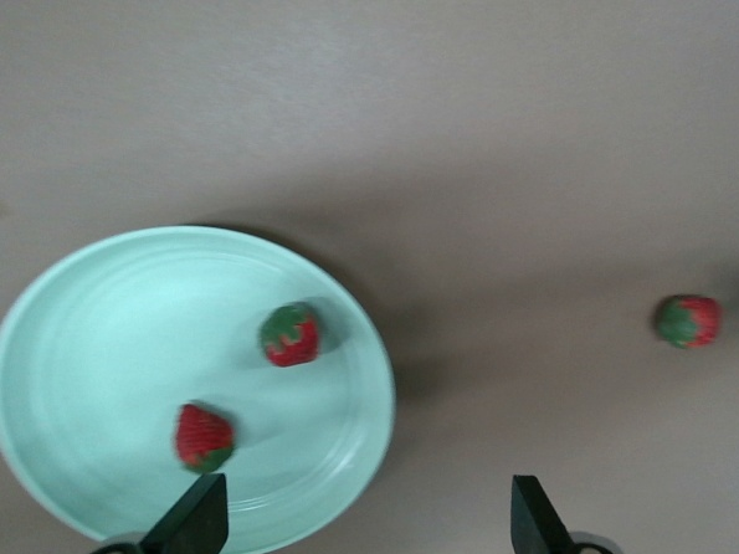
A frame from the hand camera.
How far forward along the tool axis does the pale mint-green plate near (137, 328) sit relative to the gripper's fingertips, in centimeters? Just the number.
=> 9.3
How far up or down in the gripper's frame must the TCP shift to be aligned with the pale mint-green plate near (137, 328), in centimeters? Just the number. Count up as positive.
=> 4.1
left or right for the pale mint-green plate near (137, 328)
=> left
